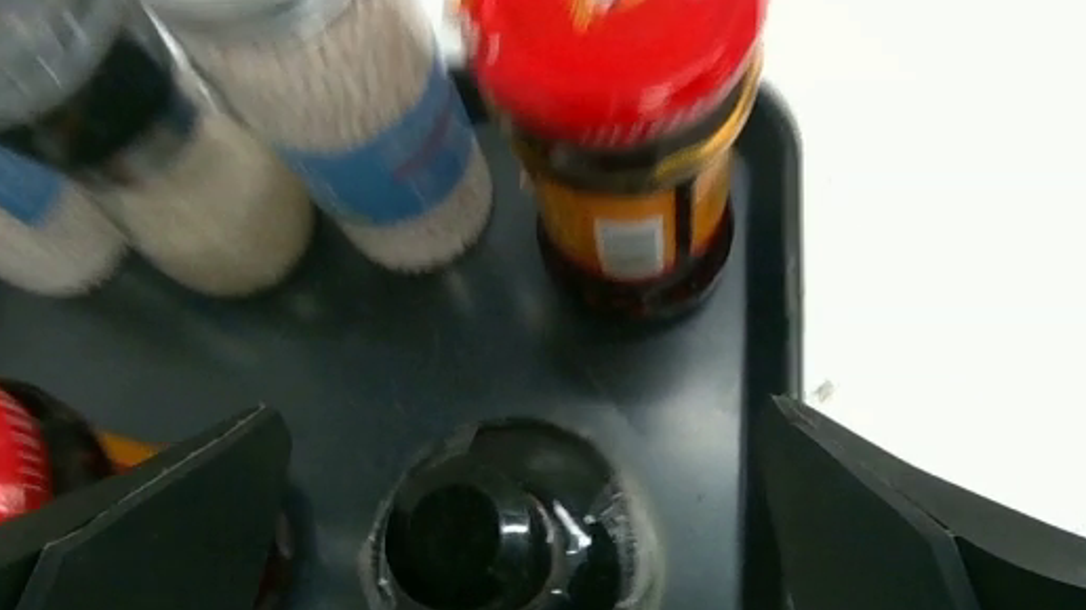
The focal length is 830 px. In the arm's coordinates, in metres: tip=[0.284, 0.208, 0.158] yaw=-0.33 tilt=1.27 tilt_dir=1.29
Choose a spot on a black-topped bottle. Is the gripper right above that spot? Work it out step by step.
Black-topped bottle: pixel (514, 550)
Spot straight below the gripper: (543, 450)
Gap right in the image ≈ -0.001 m
Gap up in the image ≈ -0.022 m
Image right, in the arm's axes = (cos(yaw), sin(yaw)) = (cos(-0.33), sin(-0.33)) = (0.946, -0.324)
Image up, in the arm's axes = (-sin(yaw), cos(yaw)) = (0.324, 0.946)
Move = gap right × image right + gap up × image up = -0.001 × (0.946, -0.324) + (-0.022) × (0.324, 0.946) = (-0.008, -0.020) m
Goal = tip + move = (0.284, 0.208) + (-0.008, -0.020) = (0.276, 0.188) m
Distance to move = √((-0.008)² + (-0.020)²) = 0.022 m
Lined up (within 0.02 m)? 0.022 ≥ 0.02, so no
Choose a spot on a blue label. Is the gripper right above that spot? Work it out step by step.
Blue label: pixel (407, 169)
Spot straight below the gripper: (543, 450)
Gap right in the image ≈ -0.046 m
Gap up in the image ≈ 0.095 m
Image right, in the arm's axes = (cos(yaw), sin(yaw)) = (cos(-0.33), sin(-0.33)) = (0.946, -0.324)
Image up, in the arm's axes = (-sin(yaw), cos(yaw)) = (0.324, 0.946)
Move = gap right × image right + gap up × image up = -0.046 × (0.946, -0.324) + 0.095 × (0.324, 0.946) = (-0.013, 0.105) m
Goal = tip + move = (0.284, 0.208) + (-0.013, 0.105) = (0.271, 0.313) m
Distance to move = √((-0.013)² + 0.105²) = 0.106 m
Lined up (within 0.02 m)? 0.106 ≥ 0.02, so no
